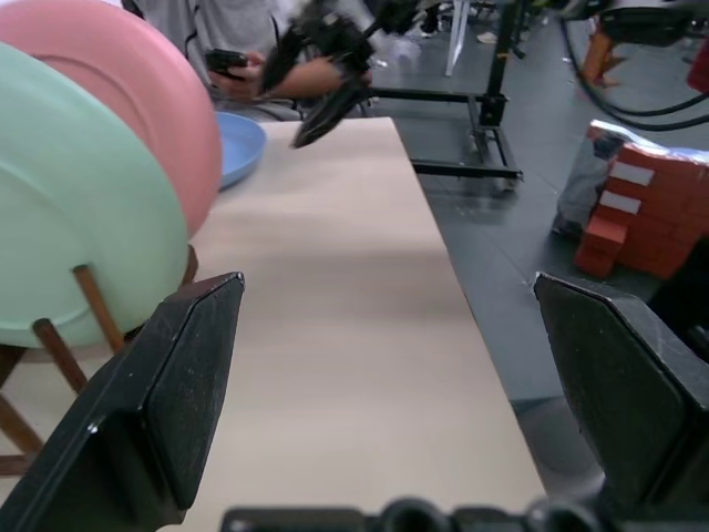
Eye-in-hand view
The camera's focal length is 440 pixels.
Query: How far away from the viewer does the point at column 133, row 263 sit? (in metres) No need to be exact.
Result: 0.25 metres
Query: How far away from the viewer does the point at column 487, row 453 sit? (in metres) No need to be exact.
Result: 0.25 metres
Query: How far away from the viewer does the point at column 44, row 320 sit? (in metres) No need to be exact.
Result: 0.25 metres
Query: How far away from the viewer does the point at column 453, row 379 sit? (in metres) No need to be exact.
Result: 0.29 metres
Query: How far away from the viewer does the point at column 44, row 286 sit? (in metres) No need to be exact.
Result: 0.25 metres
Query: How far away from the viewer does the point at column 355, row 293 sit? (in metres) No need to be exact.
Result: 0.35 metres
